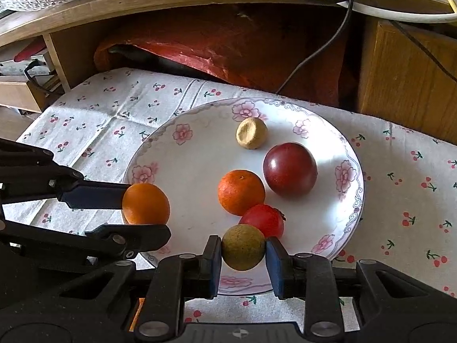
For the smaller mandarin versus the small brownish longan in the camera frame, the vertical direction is up.
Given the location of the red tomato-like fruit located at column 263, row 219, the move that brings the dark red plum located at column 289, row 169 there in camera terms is 1.9 cm left, 3.3 cm down and 1.7 cm back.
